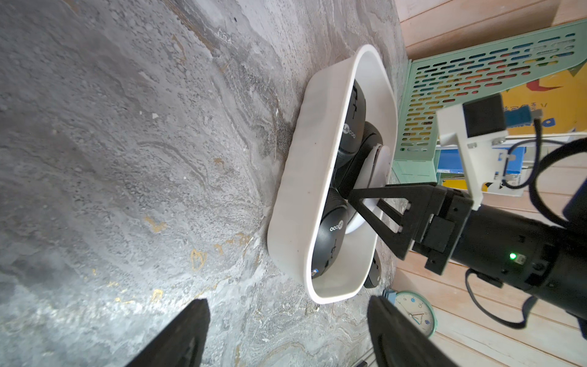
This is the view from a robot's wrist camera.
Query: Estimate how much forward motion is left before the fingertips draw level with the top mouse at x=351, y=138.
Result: about 5.5 inches
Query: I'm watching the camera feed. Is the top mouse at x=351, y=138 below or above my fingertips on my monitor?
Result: above
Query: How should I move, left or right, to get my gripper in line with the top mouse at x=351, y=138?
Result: right
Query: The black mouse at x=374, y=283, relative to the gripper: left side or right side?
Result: right
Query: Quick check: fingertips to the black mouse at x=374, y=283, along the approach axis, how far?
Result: about 9.1 inches
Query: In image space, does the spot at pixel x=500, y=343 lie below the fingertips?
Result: yes
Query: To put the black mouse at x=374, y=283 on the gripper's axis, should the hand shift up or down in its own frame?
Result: down
